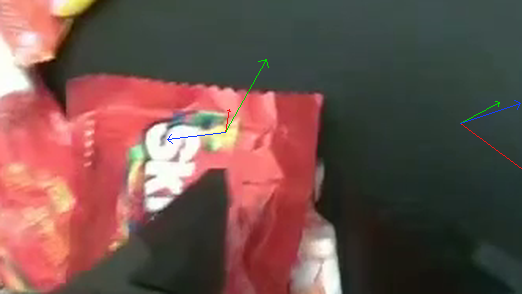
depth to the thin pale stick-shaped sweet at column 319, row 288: 0.12 m.
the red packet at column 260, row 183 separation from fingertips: 0.01 m.
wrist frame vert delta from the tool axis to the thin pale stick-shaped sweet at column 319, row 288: Down by 0.03 m.
